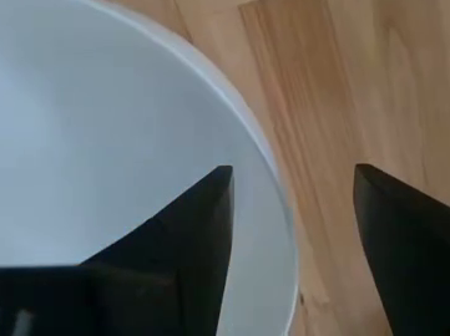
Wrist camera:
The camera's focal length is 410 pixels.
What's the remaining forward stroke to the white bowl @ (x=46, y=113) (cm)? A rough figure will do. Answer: 5cm
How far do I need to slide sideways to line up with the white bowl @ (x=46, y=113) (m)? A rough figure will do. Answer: left by 0.09m
